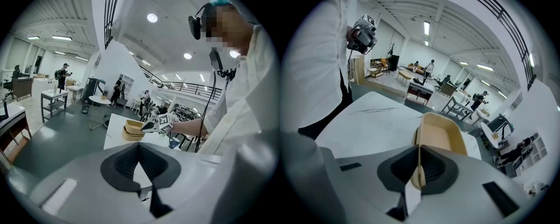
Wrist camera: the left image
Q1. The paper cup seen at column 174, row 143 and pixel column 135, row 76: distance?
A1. 4.3 m.

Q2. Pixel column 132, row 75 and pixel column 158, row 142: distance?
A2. 4.2 m.

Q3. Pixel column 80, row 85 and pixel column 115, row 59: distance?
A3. 2.4 m.

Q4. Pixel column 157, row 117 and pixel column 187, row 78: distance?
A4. 6.6 m.

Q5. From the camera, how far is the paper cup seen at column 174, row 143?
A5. 0.5 m.

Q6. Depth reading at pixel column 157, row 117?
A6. 0.4 m.

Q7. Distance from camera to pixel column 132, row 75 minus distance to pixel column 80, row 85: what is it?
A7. 1.7 m.

